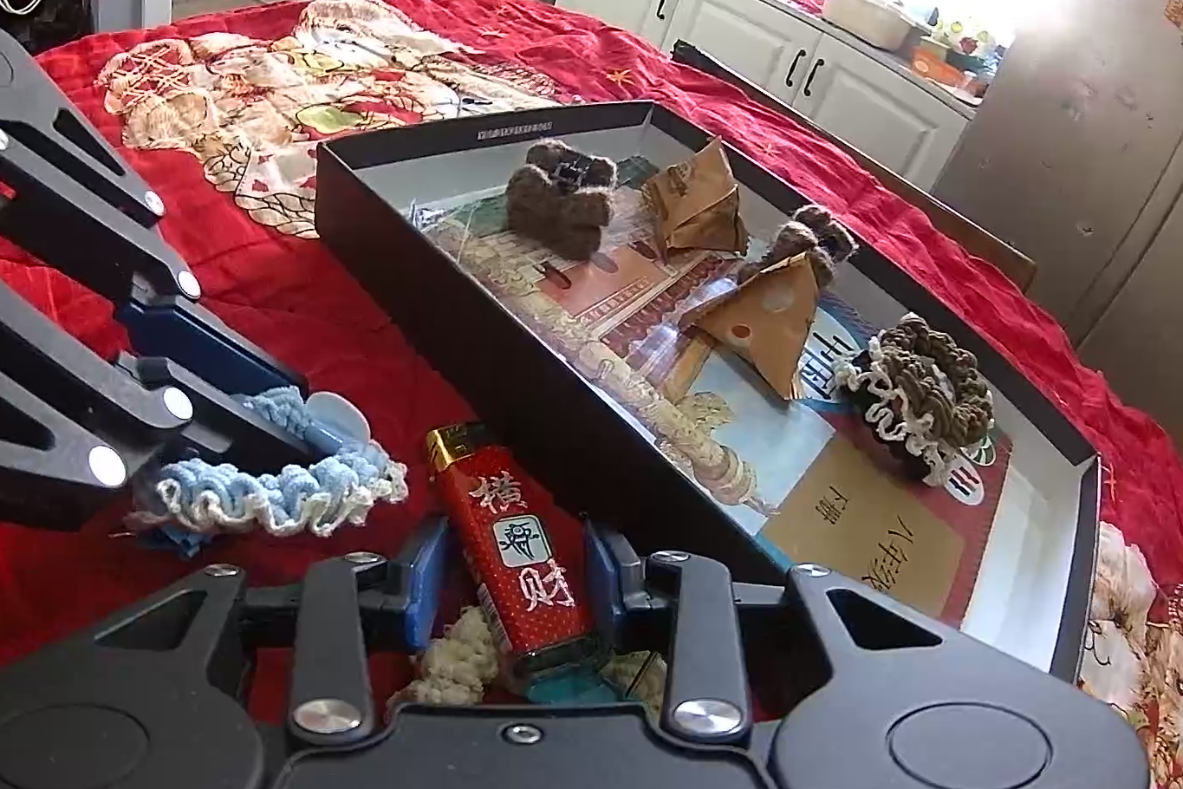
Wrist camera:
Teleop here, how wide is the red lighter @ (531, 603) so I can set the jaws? 19 mm.
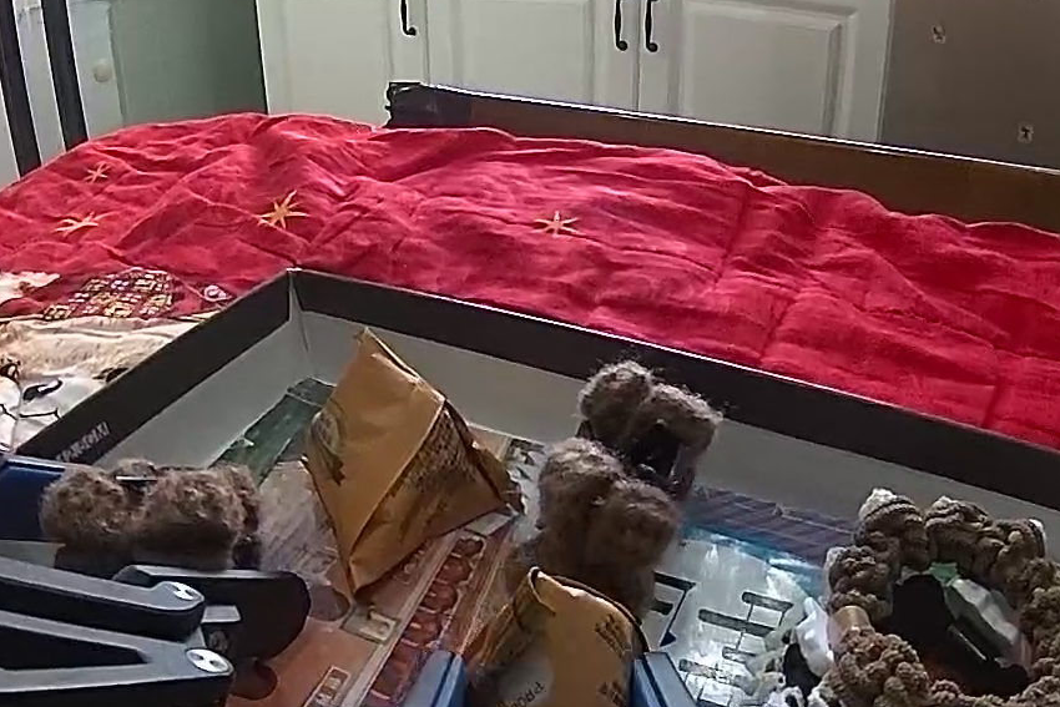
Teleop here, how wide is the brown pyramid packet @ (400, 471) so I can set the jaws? 38 mm.
